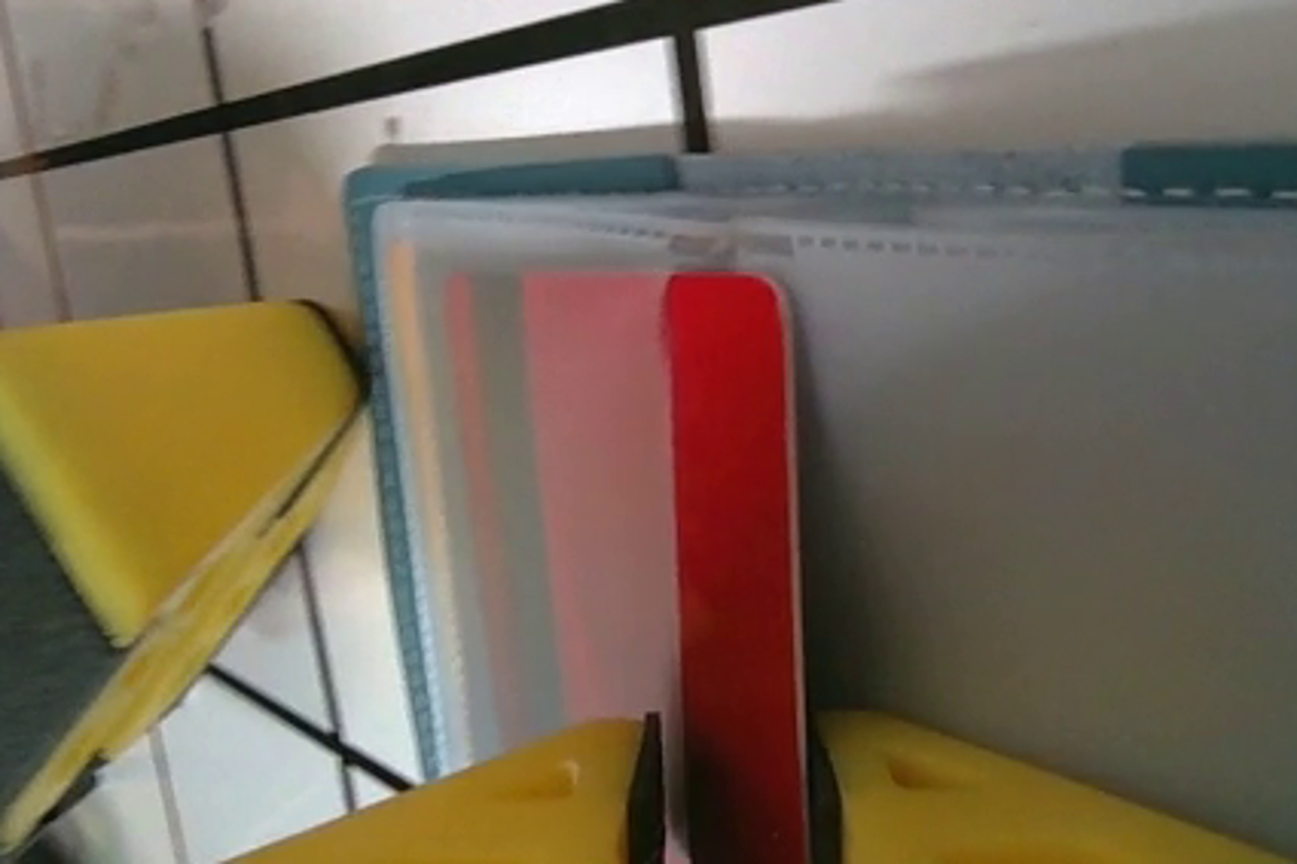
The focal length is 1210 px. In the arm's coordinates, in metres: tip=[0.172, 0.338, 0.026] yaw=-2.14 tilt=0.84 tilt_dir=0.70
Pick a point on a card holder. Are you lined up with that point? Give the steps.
Card holder: at (1258, 596)
Going straight down, the gripper lands at: (733, 778)
Error right in the image ≈ 0.035 m
Error up in the image ≈ 0.025 m
Image right, in the arm's axes = (cos(yaw), sin(yaw)) = (cos(-2.14), sin(-2.14)) = (-0.539, -0.842)
Image up, in the arm's axes = (-sin(yaw), cos(yaw)) = (0.842, -0.539)
Move = error right * image right + error up * image up = 0.035 * (-0.539, -0.842) + 0.025 * (0.842, -0.539) = (0.002, -0.043) m
Goal = tip + move = (0.172, 0.338) + (0.002, -0.043) = (0.174, 0.295) m
Length of the move = sqrt(0.002^2 + (-0.043)^2) = 0.043 m
Lined up (within 0.02 m)? 0.043 >= 0.02, so no
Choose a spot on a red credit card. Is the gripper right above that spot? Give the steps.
Red credit card: at (733, 505)
Going straight down, the gripper lands at: (733, 778)
Error right in the image ≈ 0.000 m
Error up in the image ≈ 0.022 m
Image right, in the arm's axes = (cos(yaw), sin(yaw)) = (cos(-2.14), sin(-2.14)) = (-0.539, -0.842)
Image up, in the arm's axes = (-sin(yaw), cos(yaw)) = (0.842, -0.539)
Move = error right * image right + error up * image up = 0.000 * (-0.539, -0.842) + 0.022 * (0.842, -0.539) = (0.019, -0.012) m
Goal = tip + move = (0.172, 0.338) + (0.019, -0.012) = (0.191, 0.326) m
Length of the move = sqrt(0.019^2 + (-0.012)^2) = 0.022 m
Lined up (within 0.02 m)? 0.022 >= 0.02, so no
